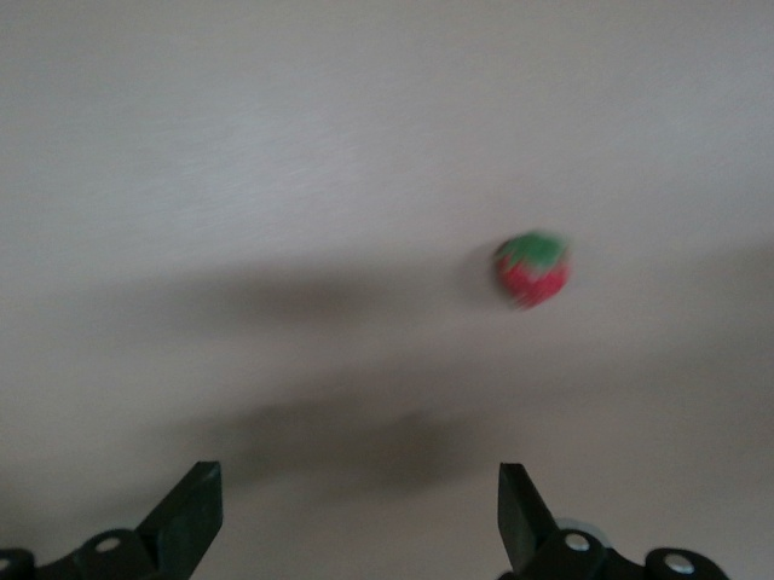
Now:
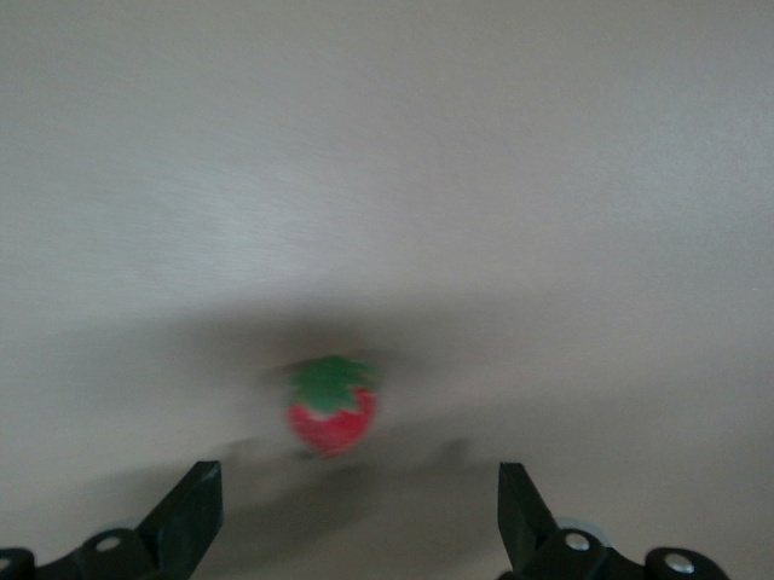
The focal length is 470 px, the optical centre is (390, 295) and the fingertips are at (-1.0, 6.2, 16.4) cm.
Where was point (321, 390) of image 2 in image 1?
[536, 253]
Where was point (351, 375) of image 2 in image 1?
[555, 246]
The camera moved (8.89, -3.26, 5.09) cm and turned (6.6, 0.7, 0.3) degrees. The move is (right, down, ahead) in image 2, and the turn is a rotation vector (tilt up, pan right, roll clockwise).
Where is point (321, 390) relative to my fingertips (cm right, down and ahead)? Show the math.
Same point in image 1: (536, 253)
Lens distortion: small
Corrected for the turn = (536, 253) rotated by (-6.6, -0.7, -0.3) degrees = (529, 307)
Disparity in x = 529 - 321 = 208 px
Pixels from centre = 529 - 390 = 139 px
Depth = (focal length * move right - pixels from centre * move ahead) / disparity = (470 * 8.89 - 139 * 5.09) / 208 = (4178.3 - 707.51) / 208 = 3470.79 / 208 = 16.7 cm
Right of the camera = (x - centre x) * depth / focal length = (321 - 390) * 16.7 / 470 = -2.5 cm
Down from the camera = (y - centre y) * depth / focal length = (390 - 295) * 16.7 / 470 = 3.4 cm
Offset = (right, down, depth) - fingertips = (-2.5, 3.4, 16.7) - (-1.0, 6.2, 16.4) = (-1.5, -2.8, 0.3) cm
Between the fingers? no
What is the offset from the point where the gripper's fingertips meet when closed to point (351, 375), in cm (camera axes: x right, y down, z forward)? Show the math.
Same point in image 1: (555, 246)
Lens distortion: small
Corrected for the turn = (555, 246) rotated by (-6.6, -0.7, -0.3) degrees = (548, 300)
Disparity in x = 548 - 351 = 197 px
Pixels from centre = 548 - 390 = 158 px
Depth = (focal length * move right - pixels from centre * move ahead) / disparity = (470 * 8.89 - 158 * 5.09) / 197 = (4178.3 - 804.22) / 197 = 3374.08 / 197 = 17.1 cm
Right of the camera = (x - centre x) * depth / focal length = (351 - 390) * 17.1 / 470 = -1.4 cm
Down from the camera = (y - centre y) * depth / focal length = (375 - 295) * 17.1 / 470 = 2.9 cm
Offset = (right, down, depth) - fingertips = (-1.4, 2.9, 17.1) - (-1.0, 6.2, 16.4) = (-0.4, -3.3, 0.7) cm
Between the fingers? no
